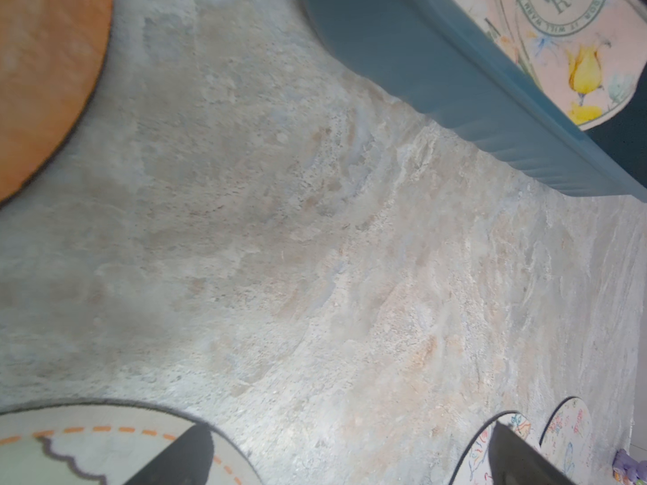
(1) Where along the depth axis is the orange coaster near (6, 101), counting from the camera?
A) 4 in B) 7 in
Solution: A
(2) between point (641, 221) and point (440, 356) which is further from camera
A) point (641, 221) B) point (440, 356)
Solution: A
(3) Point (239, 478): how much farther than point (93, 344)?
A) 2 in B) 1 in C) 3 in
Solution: B
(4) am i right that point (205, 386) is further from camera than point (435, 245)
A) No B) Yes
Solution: A
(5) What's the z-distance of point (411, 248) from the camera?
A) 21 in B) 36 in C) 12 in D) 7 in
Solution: D
